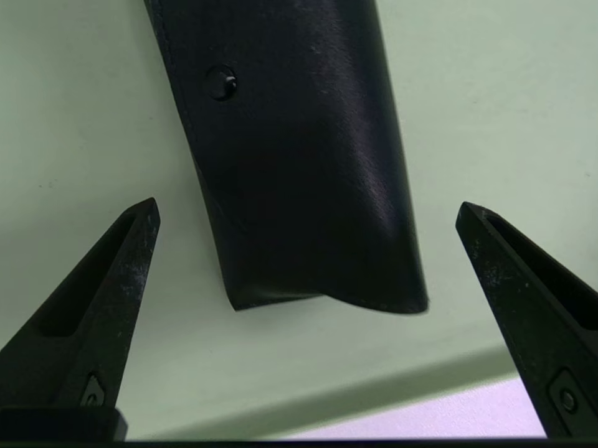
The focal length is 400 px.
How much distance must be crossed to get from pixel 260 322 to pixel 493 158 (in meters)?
0.113

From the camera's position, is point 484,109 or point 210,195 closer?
point 210,195

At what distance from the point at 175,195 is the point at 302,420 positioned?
0.366 feet

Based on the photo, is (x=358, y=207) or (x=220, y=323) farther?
(x=220, y=323)

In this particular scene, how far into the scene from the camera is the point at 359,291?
0.416ft

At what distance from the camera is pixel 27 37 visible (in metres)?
0.138

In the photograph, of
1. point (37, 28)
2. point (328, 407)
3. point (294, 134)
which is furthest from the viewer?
point (328, 407)

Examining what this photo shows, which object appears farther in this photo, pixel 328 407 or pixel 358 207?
pixel 328 407

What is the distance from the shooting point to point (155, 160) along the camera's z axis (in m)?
0.150

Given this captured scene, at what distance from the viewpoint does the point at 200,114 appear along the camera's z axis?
4.62 inches

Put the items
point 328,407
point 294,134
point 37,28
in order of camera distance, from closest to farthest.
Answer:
point 294,134 < point 37,28 < point 328,407

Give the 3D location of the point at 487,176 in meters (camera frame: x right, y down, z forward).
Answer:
(0.074, -0.019, 0.161)

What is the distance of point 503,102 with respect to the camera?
0.512ft

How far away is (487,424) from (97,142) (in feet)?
0.677

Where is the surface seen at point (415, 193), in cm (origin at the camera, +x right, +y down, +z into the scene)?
(4.6, -1.2, 16.1)

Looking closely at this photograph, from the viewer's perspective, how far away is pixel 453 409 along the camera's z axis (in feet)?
0.600

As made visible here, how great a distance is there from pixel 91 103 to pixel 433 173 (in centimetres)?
13.3

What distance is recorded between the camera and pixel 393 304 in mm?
128

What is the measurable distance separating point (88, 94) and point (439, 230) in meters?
0.145

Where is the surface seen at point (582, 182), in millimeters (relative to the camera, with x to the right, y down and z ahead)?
(112, -17, 165)

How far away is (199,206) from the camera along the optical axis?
0.509 feet

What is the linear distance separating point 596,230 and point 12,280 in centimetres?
23.9

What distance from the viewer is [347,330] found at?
170 millimetres
